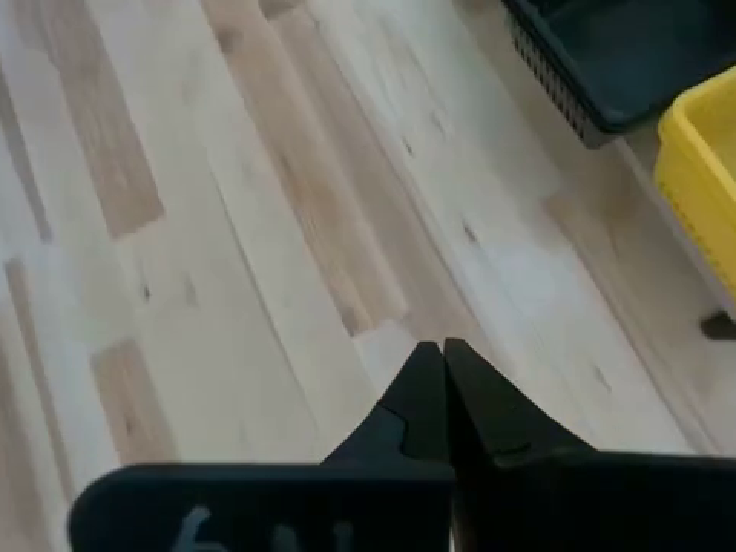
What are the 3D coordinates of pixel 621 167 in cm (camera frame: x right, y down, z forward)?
(17.0, -7.2, 32.7)

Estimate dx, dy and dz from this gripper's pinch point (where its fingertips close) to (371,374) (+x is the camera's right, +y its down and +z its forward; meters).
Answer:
(-0.012, 0.046, 0.219)

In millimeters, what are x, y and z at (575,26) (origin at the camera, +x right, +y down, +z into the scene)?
(138, -166, 325)

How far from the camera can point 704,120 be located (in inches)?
9.00

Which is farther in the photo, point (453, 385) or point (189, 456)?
point (189, 456)

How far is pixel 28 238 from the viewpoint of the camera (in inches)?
15.71

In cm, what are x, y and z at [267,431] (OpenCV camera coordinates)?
(-6.6, 10.3, 33.2)

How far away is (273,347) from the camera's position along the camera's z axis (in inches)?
13.54

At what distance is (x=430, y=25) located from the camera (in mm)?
376

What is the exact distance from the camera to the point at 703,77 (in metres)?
0.242

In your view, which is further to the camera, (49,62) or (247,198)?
(49,62)

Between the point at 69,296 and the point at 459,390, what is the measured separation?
38.5cm

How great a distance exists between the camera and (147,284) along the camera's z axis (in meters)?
0.372

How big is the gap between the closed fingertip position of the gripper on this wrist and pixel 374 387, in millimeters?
224

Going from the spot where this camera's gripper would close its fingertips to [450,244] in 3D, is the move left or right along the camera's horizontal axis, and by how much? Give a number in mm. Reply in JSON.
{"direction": "right", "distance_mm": 42}

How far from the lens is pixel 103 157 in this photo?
404 millimetres

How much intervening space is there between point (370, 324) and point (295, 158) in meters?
0.137

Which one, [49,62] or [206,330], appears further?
[49,62]

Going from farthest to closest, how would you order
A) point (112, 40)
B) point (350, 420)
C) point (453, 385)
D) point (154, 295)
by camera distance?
point (112, 40) > point (154, 295) > point (350, 420) > point (453, 385)

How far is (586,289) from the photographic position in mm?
315

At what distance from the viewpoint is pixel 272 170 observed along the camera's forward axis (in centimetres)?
37.4

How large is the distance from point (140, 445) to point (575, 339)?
300 millimetres

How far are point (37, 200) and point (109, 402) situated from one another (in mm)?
178

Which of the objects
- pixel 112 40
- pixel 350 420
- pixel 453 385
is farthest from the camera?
pixel 112 40

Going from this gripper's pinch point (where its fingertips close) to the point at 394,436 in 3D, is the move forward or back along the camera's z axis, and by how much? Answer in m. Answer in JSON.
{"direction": "back", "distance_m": 0.043}

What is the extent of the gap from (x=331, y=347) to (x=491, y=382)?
0.853ft

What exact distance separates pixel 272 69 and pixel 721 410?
38.9 centimetres
